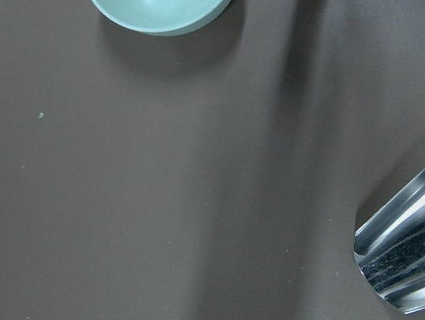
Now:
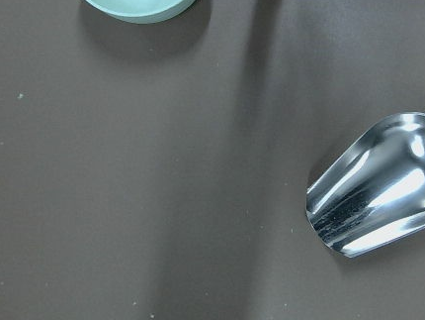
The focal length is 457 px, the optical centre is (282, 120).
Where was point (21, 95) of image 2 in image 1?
[41, 114]
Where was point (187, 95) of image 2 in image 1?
[219, 115]
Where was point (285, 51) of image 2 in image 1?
[330, 63]
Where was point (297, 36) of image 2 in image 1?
[345, 45]
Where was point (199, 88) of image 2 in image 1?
[232, 107]
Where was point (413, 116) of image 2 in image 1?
out of view
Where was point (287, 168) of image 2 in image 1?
[332, 202]
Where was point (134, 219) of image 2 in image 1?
[163, 255]
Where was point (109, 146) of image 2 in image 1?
[135, 172]
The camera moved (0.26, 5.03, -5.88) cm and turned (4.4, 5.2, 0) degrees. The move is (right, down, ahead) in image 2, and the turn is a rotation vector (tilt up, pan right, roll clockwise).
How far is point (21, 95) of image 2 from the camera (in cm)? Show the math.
Match in image 1: (41, 114)
Lens distortion: small
Corrected for the turn = (41, 114) rotated by (-4.4, -5.2, 0) degrees = (-15, 150)
Disparity in y = 150 − 95 = 55 px
Pixels from centre = 150 − 120 = 30 px
Depth = (focal length × move down − pixels from centre × move ahead) / disparity = (457 × 5.03 − 30 × (-5.88)) / 55 = (2298.71 − (-176.4)) / 55 = 2475.11 / 55 = 45.0 cm
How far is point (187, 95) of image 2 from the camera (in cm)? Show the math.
Match in image 1: (219, 115)
Lens distortion: small
Corrected for the turn = (219, 115) rotated by (-4.4, -5.2, 0) degrees = (176, 150)
Disparity in y = 150 − 95 = 55 px
Pixels from centre = 150 − 120 = 30 px
Depth = (focal length × move down − pixels from centre × move ahead) / disparity = (457 × 5.03 − 30 × (-5.88)) / 55 = (2298.71 − (-176.4)) / 55 = 2475.11 / 55 = 45.0 cm
